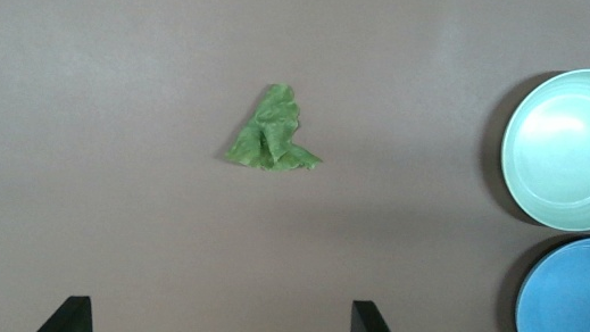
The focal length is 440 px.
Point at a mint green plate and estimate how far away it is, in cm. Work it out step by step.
Pixel: (556, 144)
Edges: (555, 76), (555, 227)
Size in the image = 227 - 76 = 151 px
Real size ≈ 18.6 cm
Distance from the camera = focal length · real size / size in the image = 440 · 18.6 / 151 = 54.2 cm
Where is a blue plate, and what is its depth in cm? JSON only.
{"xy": [563, 303], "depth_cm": 56.6}
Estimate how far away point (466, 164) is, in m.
0.55
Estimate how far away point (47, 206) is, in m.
0.55
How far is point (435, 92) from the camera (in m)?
0.54
